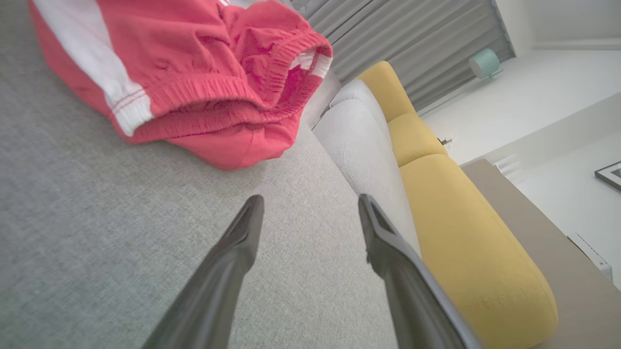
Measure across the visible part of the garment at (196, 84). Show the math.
True size ≈ 17.3 cm
Edges: (67, 84), (318, 84)
Size in the image = 318 - 67 = 251 px
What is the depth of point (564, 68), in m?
2.05
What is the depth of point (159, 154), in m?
0.16
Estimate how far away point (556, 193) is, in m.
1.46
